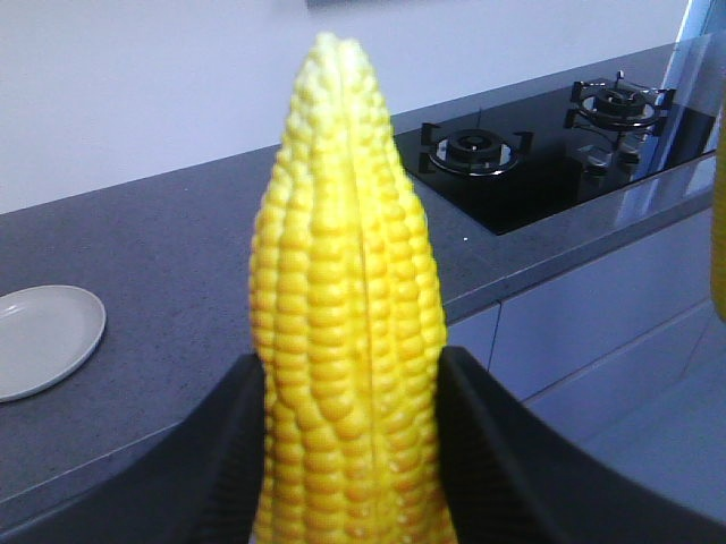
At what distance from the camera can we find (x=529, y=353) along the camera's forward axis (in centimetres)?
96.3

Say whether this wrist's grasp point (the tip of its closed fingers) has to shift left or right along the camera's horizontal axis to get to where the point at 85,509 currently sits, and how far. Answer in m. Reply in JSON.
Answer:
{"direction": "left", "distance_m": 0.031}

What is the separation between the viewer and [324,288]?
103 mm

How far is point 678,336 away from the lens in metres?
1.31

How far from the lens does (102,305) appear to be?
0.76 m

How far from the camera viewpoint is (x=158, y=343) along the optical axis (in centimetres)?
70.0

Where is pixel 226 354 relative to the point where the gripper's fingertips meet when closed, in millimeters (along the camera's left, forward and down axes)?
(151, 563, 99)

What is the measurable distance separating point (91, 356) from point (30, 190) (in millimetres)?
429

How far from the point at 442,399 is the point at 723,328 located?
1.64m

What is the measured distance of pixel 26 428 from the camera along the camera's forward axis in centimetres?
60.2

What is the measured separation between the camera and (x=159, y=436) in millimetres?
600

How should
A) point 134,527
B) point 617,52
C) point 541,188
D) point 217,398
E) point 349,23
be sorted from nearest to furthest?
point 134,527
point 217,398
point 541,188
point 349,23
point 617,52

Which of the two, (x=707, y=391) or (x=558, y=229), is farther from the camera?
(x=707, y=391)

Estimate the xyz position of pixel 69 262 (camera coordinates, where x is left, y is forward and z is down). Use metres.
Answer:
(0.417, 0.838, 0.021)

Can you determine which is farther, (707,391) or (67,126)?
(707,391)

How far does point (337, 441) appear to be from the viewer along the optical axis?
0.11 metres

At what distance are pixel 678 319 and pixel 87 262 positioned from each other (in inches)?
47.37

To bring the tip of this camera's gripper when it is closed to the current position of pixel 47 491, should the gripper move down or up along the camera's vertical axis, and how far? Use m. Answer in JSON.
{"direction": "down", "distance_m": 0.210}

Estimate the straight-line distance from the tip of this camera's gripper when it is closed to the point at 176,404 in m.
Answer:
0.56

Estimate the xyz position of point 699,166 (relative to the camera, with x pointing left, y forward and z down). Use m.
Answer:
(-0.651, 1.045, -0.154)

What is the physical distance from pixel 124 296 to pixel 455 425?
74.8 cm

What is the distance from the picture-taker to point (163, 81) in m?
0.98

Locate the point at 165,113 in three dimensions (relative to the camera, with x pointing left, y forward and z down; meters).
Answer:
(0.332, 1.011, -0.243)

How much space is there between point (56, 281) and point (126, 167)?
0.29 meters

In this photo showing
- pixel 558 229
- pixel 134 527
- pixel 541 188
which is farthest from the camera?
pixel 541 188

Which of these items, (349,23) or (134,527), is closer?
(134,527)

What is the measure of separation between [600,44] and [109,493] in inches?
66.77
